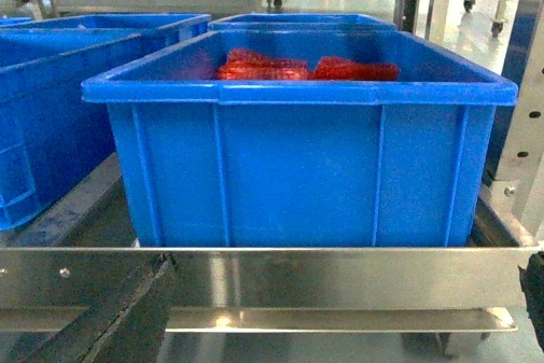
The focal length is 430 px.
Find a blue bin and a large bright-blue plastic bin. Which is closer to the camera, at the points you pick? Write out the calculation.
Blue bin: pixel (31, 139), depth ≈ 45.9 cm
Large bright-blue plastic bin: pixel (232, 163), depth ≈ 36.2 cm
Compare the depths: 36.2 < 45.9
Closer: large bright-blue plastic bin
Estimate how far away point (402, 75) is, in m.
0.719
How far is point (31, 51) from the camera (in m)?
0.789
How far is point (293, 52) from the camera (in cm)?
79.0
